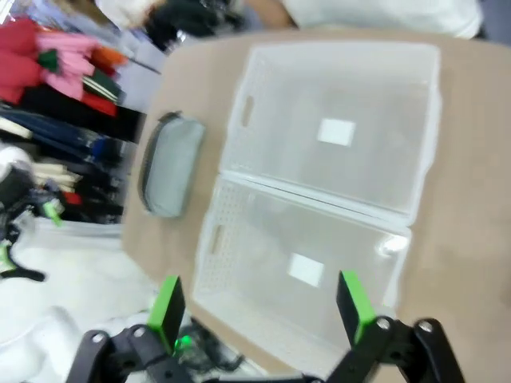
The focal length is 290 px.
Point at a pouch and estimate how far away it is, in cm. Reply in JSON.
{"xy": [169, 175], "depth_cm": 58.4}
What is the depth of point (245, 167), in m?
0.469
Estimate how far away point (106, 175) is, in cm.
282.3
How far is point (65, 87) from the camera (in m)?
1.223
